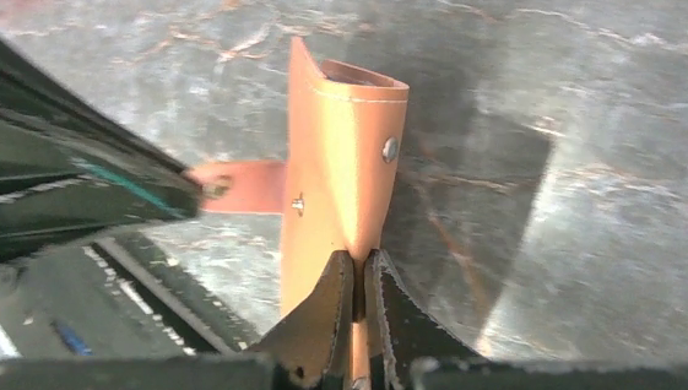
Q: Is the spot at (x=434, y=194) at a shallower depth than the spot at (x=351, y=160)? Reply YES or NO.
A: NO
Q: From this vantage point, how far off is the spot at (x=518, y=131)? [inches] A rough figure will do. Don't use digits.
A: seven inches
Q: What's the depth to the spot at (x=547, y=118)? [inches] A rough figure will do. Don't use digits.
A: six inches
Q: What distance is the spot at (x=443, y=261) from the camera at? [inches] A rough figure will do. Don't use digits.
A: seven inches
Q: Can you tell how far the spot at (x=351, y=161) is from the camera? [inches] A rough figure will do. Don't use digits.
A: five inches
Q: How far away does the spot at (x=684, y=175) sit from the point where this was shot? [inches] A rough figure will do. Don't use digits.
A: five inches
